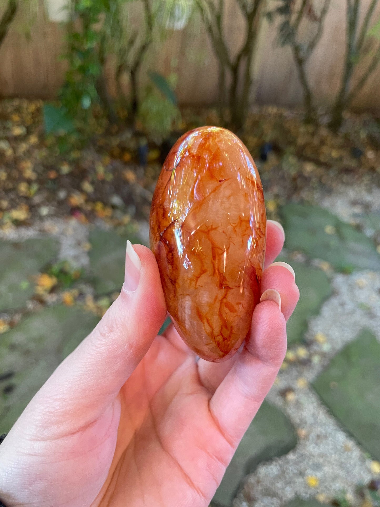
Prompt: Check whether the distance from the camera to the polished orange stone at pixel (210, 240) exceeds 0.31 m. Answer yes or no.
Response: no

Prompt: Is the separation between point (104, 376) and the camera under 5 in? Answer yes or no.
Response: no

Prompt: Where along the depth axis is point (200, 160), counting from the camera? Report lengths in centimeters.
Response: 17.7 cm from the camera.

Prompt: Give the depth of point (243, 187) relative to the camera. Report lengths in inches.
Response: Close to 7.0 in.

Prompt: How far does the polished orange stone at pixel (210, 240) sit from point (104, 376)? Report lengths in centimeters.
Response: That's roughly 6.0 cm.

